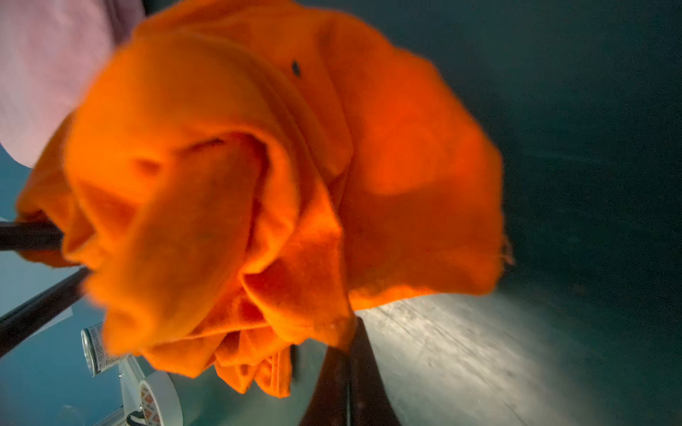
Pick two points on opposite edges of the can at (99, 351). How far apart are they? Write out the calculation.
Physical span ≈ 7.3 cm
Opposite edges: (87, 327), (108, 368)
Apparent span = √((108 - 87)² + (368 - 327)²) = 46 px
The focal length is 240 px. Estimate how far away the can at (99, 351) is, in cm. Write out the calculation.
Distance = focal length · physical span / apparent span = 240 · 7.3 / 46 = 38.1 cm
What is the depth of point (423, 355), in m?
0.113
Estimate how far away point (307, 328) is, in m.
0.081
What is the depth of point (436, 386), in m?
0.112
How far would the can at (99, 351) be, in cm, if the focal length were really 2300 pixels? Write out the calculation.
Distance = focal length · physical span / apparent span = 2300 · 7.3 / 46 = 365.0 cm
